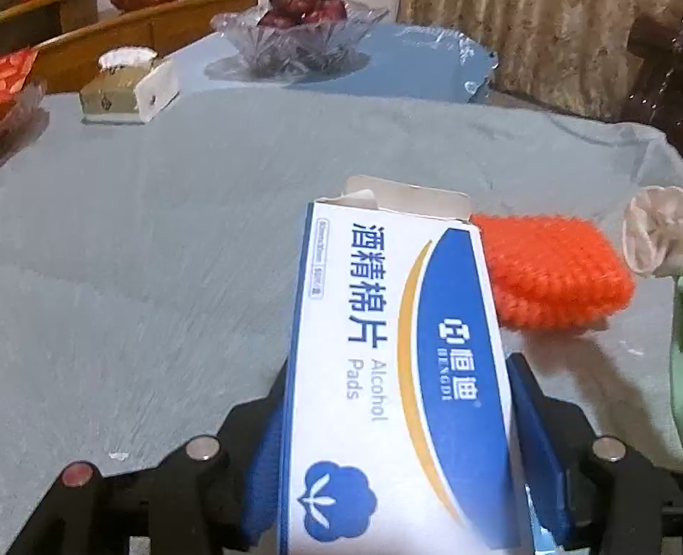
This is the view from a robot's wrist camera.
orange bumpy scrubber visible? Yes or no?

yes

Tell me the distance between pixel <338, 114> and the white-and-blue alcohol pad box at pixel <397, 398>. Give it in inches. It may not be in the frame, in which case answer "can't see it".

Close to 15.4 inches.

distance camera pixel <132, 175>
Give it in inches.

15.1 inches from the camera.

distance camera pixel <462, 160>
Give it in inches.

It's roughly 14.5 inches from the lens.

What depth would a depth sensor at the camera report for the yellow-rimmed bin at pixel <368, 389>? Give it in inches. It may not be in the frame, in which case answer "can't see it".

can't see it

